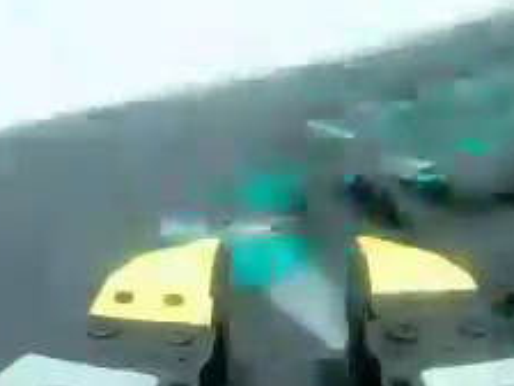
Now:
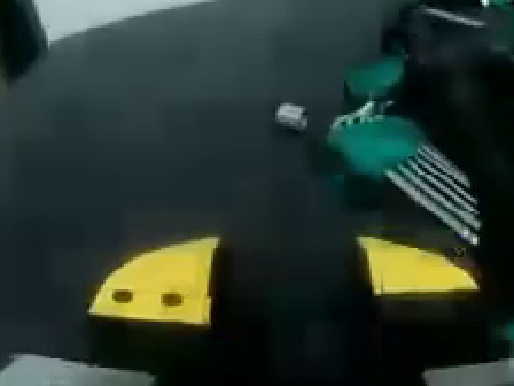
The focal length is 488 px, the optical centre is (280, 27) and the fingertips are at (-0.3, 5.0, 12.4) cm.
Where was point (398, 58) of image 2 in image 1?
[293, 162]
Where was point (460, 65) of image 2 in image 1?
[347, 178]
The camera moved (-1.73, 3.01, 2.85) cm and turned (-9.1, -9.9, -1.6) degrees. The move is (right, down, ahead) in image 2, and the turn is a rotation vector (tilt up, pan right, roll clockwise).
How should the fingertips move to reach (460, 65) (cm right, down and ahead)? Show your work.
Match in image 1: (347, 178)
Lens distortion: too large to triangulate
Estimated depth: about 27.1 cm
Right of the camera: about 10.5 cm
Down from the camera: about 2.2 cm
Offset = (right, down, depth) - fingertips = (10.5, 2.2, 27.1) - (-0.3, 5.0, 12.4) = (10.8, -2.8, 14.7) cm
Between the fingers? no
